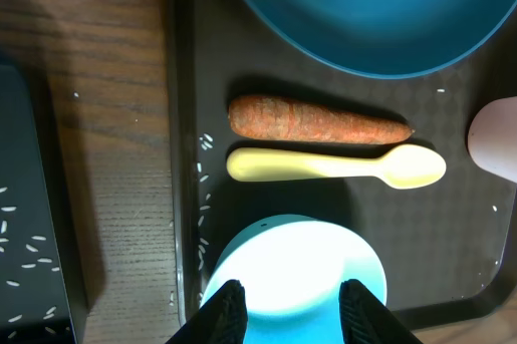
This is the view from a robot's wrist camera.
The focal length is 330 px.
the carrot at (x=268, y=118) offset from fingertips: left: 1.2 cm, up: 2.1 cm, forward: 11.5 cm
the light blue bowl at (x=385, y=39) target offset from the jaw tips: right: 6.2 cm, up: 6.2 cm, forward: 15.7 cm
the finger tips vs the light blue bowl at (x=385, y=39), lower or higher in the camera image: lower
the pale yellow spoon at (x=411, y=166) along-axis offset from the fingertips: 15.0 cm
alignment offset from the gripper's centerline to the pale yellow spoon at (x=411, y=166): right: 9.0 cm, down: 2.4 cm
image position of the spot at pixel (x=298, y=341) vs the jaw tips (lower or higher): lower
